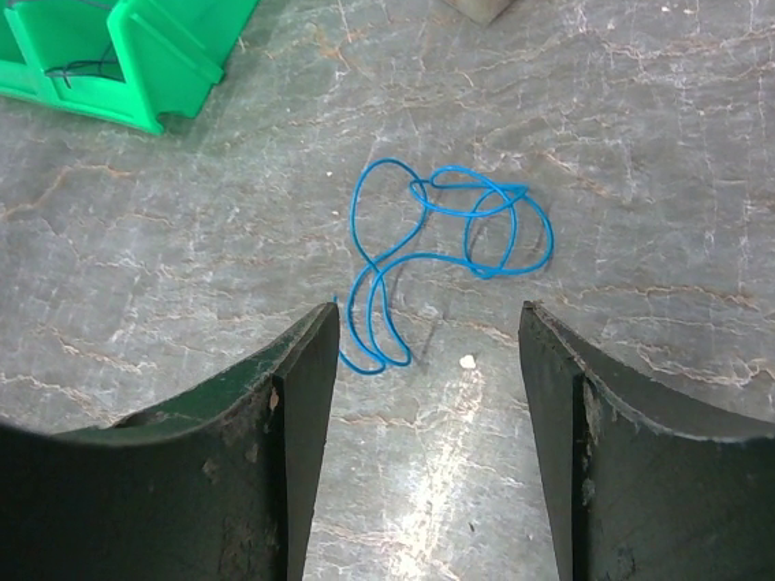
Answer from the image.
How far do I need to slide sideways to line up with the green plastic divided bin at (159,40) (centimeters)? About 16.1 centimeters to the left.
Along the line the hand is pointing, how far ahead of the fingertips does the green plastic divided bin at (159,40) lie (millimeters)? That'd be 222 millimeters.
